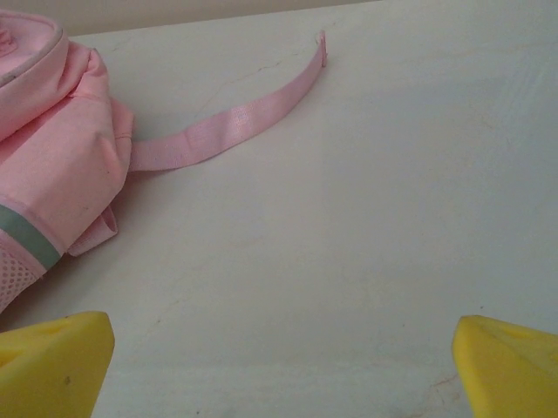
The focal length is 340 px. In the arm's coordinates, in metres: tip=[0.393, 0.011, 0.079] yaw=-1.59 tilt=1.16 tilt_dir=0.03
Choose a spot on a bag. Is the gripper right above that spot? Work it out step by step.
Bag: at (52, 157)
Where the gripper would land: (297, 386)
Offset right in the image ≈ -0.117 m
Offset up in the image ≈ 0.094 m
Image right, in the arm's axes = (cos(yaw), sin(yaw)) = (cos(-1.59), sin(-1.59)) = (-0.019, -1.000)
Image up, in the arm's axes = (-sin(yaw), cos(yaw)) = (1.000, -0.019)
Move = offset right × image right + offset up × image up = -0.117 × (-0.019, -1.000) + 0.094 × (1.000, -0.019) = (0.096, 0.115) m
Target = tip + move = (0.393, 0.011) + (0.096, 0.115) = (0.489, 0.126) m
Length of the move = √(0.096² + 0.115²) = 0.150 m
Lined up (within 0.02 m)? 0.150 ≥ 0.02, so no
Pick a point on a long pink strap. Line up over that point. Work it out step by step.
Long pink strap: at (236, 122)
Where the gripper would land: (297, 386)
Offset right in the image ≈ -0.039 m
Offset up in the image ≈ 0.176 m
Image right, in the arm's axes = (cos(yaw), sin(yaw)) = (cos(-1.59), sin(-1.59)) = (-0.019, -1.000)
Image up, in the arm's axes = (-sin(yaw), cos(yaw)) = (1.000, -0.019)
Move = offset right × image right + offset up × image up = -0.039 × (-0.019, -1.000) + 0.176 × (1.000, -0.019) = (0.177, 0.036) m
Target = tip + move = (0.393, 0.011) + (0.177, 0.036) = (0.570, 0.047) m
Length of the move = √(0.177² + 0.036²) = 0.181 m
Lined up to begin with (within 0.02 m)? 0.181 ≥ 0.02, so no
